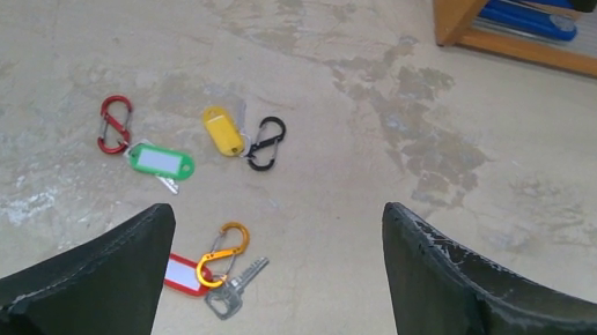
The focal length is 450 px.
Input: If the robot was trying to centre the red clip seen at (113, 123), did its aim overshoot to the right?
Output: yes
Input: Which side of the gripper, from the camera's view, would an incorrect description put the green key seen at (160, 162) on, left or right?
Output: right
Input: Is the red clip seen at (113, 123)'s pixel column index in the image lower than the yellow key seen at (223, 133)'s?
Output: yes
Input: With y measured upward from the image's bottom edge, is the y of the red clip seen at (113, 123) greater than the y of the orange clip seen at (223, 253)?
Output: yes
